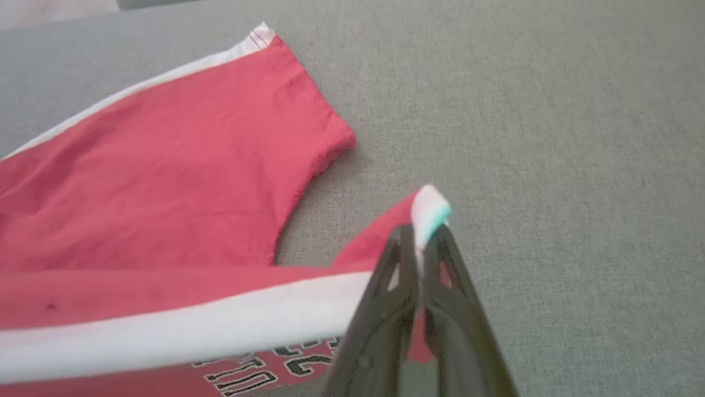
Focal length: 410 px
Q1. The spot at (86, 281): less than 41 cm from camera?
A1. Yes

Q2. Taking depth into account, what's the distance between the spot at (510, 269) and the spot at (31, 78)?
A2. About 42 cm

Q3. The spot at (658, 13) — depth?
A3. About 31 cm

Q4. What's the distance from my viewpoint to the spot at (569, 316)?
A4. About 21 cm

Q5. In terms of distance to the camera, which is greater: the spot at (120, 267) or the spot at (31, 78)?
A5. The spot at (31, 78)

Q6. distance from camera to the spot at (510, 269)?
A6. About 22 cm

